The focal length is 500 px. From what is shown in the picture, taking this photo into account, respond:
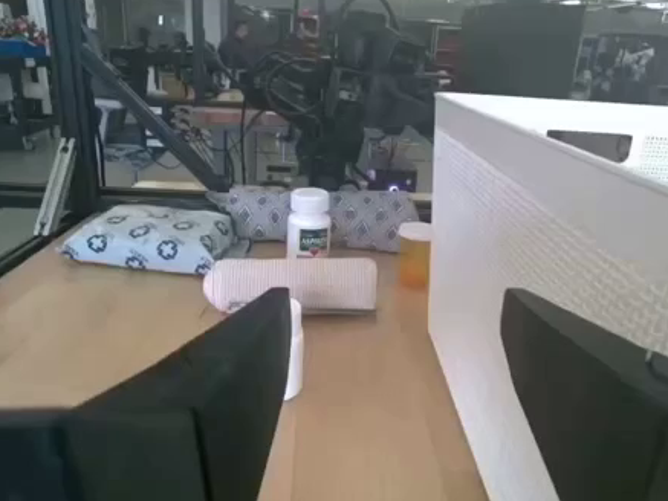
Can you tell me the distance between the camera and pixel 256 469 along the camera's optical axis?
0.088 m

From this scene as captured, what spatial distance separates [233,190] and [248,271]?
0.763ft

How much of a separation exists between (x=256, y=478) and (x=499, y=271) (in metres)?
0.199

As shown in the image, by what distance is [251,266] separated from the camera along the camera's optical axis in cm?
47.3

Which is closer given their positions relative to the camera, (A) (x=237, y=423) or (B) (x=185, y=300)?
(A) (x=237, y=423)

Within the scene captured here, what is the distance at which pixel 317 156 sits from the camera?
703 mm

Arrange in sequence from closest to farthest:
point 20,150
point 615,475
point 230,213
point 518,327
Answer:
point 615,475
point 518,327
point 230,213
point 20,150

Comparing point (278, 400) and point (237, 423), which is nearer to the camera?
point (237, 423)

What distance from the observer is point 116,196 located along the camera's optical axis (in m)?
0.752

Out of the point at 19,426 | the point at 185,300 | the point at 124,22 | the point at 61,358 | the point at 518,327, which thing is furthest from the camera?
the point at 124,22

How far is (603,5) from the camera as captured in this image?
3305 mm

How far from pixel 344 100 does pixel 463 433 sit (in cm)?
45.5

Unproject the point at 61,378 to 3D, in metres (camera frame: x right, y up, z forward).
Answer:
(-0.203, -0.095, 0.380)

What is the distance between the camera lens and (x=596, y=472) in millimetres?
73

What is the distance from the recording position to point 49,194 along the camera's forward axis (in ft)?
2.162

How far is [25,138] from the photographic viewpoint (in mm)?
3968

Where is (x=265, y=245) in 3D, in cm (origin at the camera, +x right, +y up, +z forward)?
(-8.8, 0.7, 65.2)

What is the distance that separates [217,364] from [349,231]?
22.82 inches

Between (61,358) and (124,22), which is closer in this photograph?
(61,358)

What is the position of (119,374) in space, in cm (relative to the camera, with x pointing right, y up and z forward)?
(-16.4, -9.5, 38.8)

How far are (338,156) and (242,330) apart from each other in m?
0.630

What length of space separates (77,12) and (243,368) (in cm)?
73.3

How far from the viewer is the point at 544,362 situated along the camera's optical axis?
8.7 centimetres
